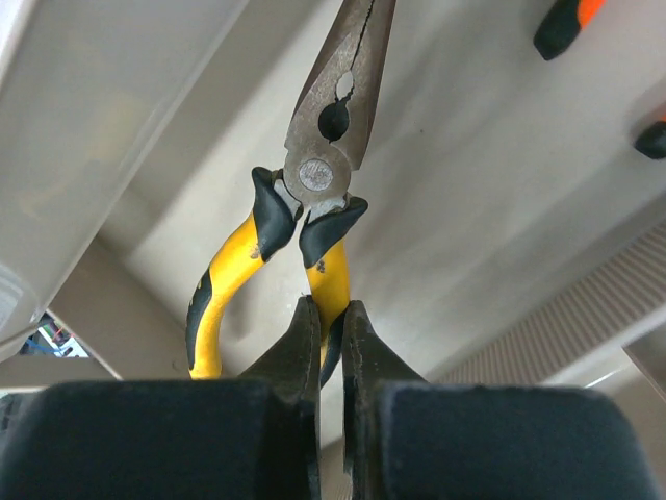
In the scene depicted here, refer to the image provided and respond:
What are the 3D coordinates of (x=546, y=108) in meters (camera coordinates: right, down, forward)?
(0.066, -0.046, 0.127)

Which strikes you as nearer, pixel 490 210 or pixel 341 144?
pixel 341 144

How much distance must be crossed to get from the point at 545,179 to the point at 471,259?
1.43 inches

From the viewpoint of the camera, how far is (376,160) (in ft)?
0.479

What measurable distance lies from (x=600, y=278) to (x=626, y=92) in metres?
0.057

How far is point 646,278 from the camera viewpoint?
0.379ft

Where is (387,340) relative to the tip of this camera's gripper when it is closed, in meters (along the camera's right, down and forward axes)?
(0.022, 0.017, 0.020)

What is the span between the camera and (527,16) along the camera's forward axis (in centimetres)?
12.1

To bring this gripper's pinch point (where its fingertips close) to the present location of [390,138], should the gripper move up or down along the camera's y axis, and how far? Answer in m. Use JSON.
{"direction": "up", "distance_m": 0.059}

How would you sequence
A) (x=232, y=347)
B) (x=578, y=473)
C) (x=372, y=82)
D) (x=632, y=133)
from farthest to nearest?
(x=232, y=347) > (x=632, y=133) > (x=372, y=82) > (x=578, y=473)

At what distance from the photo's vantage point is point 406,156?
0.143m

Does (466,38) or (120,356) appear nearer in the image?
(466,38)

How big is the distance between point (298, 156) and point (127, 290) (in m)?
0.120

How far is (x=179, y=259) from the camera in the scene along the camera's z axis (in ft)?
0.587

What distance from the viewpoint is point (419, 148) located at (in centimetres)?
14.1

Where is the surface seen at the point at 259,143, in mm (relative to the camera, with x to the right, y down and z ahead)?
(-29, -42, 153)

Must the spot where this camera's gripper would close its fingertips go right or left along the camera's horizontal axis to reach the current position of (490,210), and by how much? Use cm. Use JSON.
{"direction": "right", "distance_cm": 5.4}

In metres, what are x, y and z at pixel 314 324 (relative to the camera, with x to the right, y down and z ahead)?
(-0.006, 0.019, 0.112)

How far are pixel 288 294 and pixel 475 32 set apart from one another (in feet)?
0.381

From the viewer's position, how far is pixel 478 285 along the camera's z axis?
0.497 feet

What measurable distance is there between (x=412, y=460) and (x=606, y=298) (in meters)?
0.119

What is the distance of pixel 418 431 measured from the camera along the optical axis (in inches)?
1.26

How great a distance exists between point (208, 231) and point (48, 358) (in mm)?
75

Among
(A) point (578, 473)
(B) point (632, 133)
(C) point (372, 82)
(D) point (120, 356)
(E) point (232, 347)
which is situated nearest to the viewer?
(A) point (578, 473)

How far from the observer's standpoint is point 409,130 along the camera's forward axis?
14.0cm

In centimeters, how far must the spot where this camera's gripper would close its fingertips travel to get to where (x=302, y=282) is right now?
2.5

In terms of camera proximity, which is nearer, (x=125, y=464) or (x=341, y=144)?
(x=125, y=464)
